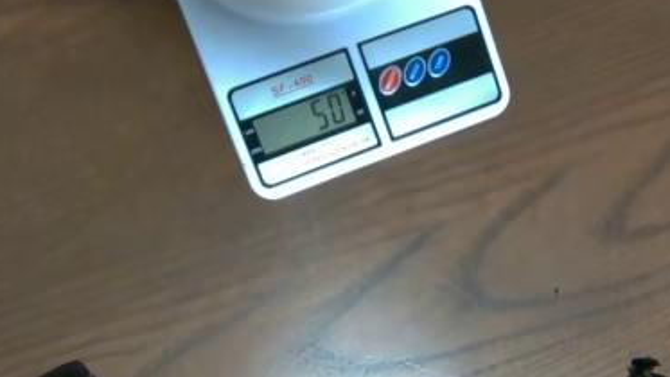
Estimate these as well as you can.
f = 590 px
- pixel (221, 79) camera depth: 31cm.
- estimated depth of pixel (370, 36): 31cm.
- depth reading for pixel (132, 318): 32cm.
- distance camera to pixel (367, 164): 32cm.
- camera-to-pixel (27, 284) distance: 32cm.
